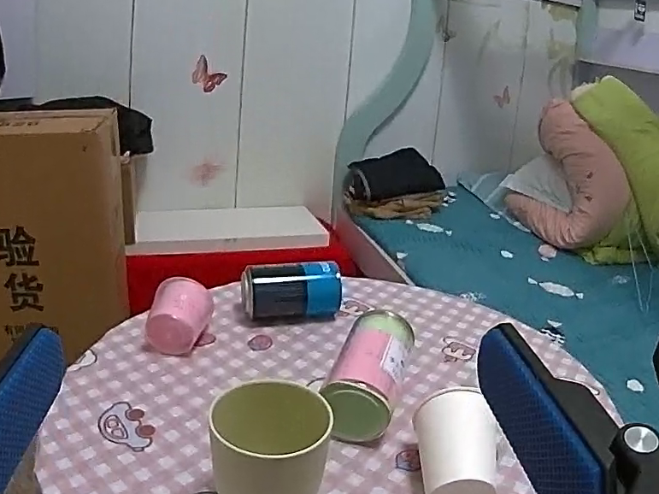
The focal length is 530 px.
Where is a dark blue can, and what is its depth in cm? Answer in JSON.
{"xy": [291, 290], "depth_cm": 59.3}
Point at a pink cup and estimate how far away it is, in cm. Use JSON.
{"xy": [178, 315], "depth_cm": 52.5}
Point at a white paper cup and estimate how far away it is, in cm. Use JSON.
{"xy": [456, 450], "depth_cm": 33.0}
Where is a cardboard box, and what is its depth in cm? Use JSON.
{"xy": [26, 228], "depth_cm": 110.6}
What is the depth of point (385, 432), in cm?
42.4
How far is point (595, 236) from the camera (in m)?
1.427
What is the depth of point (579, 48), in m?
2.058
